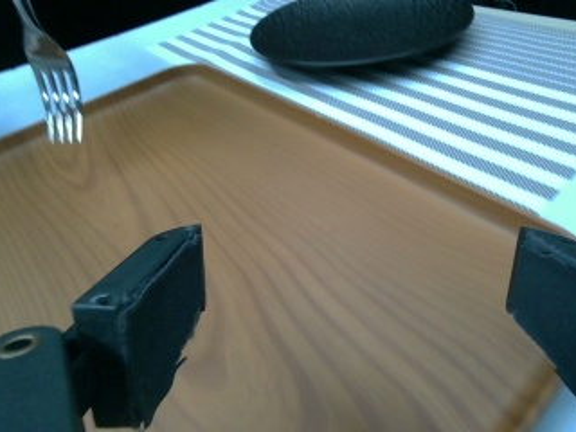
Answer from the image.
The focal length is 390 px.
depth of pixel (359, 132) (meters) = 0.271
Distance (pixel (510, 321), pixel (483, 333)) (meters) = 0.013
farther target (pixel (459, 371), pixel (562, 287)) = pixel (459, 371)
pixel (29, 254) range from camera (meters) = 0.234
depth of pixel (281, 384) (meters) = 0.150
